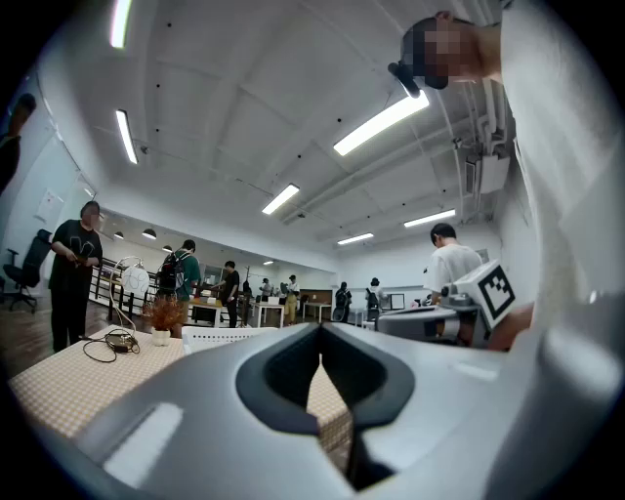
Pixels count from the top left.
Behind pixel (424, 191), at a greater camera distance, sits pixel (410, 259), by 1.4 m.
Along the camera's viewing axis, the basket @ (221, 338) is 0.4 m out.
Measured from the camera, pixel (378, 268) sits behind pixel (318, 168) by 2.1 m.
